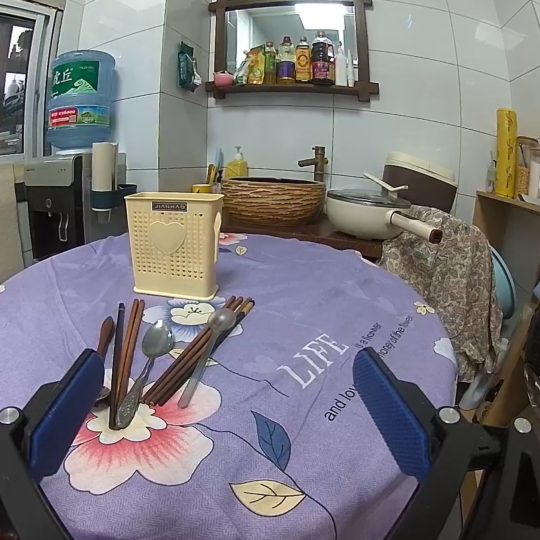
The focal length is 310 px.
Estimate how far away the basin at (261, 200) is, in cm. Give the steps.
True size ≈ 14.9 cm
Edges: (273, 178), (273, 224)
Size in the image = 224 − 178 = 46 px
Distance from the camera = focal length × true size ÷ size in the image = 310 × 14.9 ÷ 46 = 100.4 cm
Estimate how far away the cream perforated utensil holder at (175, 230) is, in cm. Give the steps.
True size ≈ 13.6 cm
Edges: (130, 241), (218, 247)
Size in the image = √((218 − 130)² + (247 − 241)²) = 88 px
Distance from the camera = focal length × true size ÷ size in the image = 310 × 13.6 ÷ 88 = 47.9 cm
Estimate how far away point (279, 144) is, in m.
1.294
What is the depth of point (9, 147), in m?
0.986
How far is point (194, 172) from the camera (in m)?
1.345
